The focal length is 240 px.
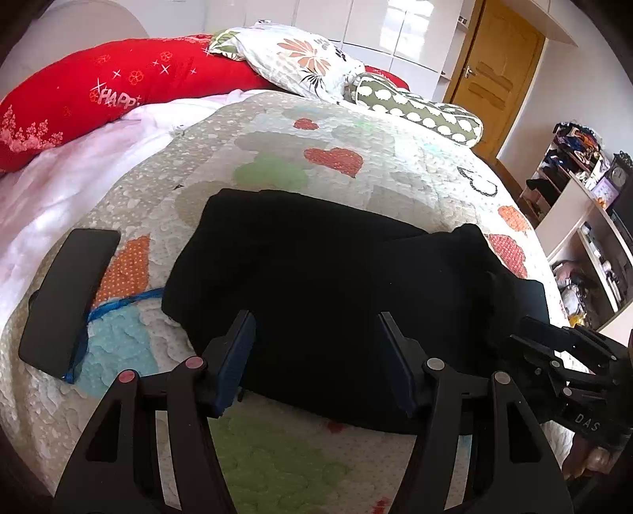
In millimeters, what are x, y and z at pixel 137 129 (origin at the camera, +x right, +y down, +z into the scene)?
(-385, -283, 376)

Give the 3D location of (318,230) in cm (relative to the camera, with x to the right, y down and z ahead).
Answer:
(0.4, -2.4, 20.0)

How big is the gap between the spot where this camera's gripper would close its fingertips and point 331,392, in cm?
4.7

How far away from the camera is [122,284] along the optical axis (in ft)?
0.535

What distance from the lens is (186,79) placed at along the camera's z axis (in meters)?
0.438

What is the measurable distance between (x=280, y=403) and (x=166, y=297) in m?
0.107

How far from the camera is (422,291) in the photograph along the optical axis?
0.185 m

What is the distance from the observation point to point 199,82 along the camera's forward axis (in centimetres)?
46.6

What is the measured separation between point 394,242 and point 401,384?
0.153 m

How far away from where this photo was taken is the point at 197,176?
274mm

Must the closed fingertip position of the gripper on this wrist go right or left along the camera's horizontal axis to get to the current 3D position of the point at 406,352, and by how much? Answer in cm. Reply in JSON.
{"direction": "right", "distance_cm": 3.6}

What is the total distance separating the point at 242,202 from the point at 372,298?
128 mm

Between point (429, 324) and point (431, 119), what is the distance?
0.647 m

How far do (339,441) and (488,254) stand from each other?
0.762 feet

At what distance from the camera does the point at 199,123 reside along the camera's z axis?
368 millimetres

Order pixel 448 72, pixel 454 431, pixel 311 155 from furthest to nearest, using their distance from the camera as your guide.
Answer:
1. pixel 448 72
2. pixel 311 155
3. pixel 454 431

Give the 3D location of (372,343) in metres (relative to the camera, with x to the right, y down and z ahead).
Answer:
(0.039, 0.056, 0.151)

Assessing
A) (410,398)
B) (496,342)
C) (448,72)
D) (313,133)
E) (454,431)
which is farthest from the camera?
(448,72)

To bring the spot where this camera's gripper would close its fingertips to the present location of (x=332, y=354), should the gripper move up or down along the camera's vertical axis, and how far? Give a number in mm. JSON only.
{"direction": "down", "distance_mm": 25}

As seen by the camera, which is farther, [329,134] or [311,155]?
[329,134]

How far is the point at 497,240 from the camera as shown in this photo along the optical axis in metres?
0.293

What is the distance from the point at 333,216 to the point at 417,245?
0.272 feet

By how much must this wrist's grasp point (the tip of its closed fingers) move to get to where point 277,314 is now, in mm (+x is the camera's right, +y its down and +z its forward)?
(-23, 1, 22)

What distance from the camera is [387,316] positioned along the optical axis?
10.9cm

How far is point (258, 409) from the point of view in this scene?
13.0 cm

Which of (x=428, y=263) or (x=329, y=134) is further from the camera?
(x=329, y=134)

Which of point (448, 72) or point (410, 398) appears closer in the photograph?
point (410, 398)
